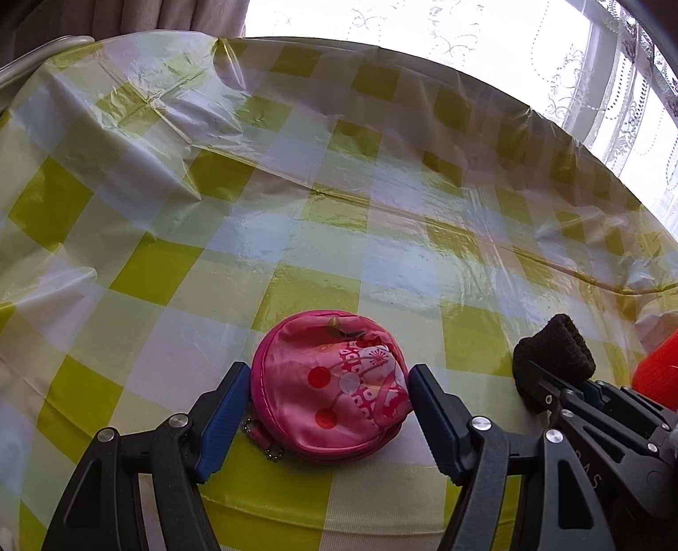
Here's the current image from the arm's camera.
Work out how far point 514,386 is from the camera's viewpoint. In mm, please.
140 millimeters
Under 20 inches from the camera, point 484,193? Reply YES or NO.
YES
